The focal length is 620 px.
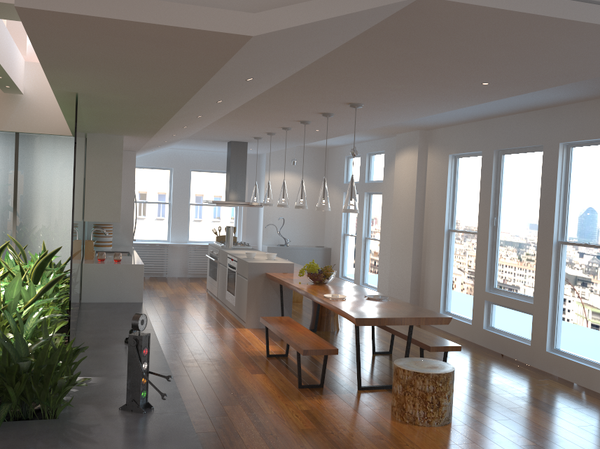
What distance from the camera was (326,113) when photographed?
628 cm

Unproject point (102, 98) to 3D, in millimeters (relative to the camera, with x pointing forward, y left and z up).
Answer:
(4254, 1362, 872)

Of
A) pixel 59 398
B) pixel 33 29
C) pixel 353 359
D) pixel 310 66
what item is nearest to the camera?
pixel 33 29

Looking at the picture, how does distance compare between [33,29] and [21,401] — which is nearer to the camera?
[33,29]

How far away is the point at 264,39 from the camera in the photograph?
262 centimetres

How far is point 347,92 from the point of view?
200 inches

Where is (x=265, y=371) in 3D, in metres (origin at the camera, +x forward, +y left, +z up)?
(5.84, 0.32, -1.39)

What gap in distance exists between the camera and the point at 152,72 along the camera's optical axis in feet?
10.8

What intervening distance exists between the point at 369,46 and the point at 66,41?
66.4 inches

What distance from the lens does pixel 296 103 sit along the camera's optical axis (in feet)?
18.8

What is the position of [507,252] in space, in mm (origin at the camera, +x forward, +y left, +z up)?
(7174, -2381, -325)

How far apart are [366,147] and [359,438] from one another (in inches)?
282

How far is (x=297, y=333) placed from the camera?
229 inches

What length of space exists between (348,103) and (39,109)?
3821mm

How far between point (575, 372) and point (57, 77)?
525 cm

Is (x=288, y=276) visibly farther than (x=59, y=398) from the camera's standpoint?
Yes

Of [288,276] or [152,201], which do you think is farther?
[152,201]

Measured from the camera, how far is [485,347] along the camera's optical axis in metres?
7.38

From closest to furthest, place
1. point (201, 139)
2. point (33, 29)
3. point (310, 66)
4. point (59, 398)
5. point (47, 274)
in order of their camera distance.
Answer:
1. point (33, 29)
2. point (59, 398)
3. point (310, 66)
4. point (47, 274)
5. point (201, 139)

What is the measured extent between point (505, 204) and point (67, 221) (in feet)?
17.0

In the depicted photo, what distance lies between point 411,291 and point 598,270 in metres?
3.29

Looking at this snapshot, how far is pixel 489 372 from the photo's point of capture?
6254 mm

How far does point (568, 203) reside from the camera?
20.8ft
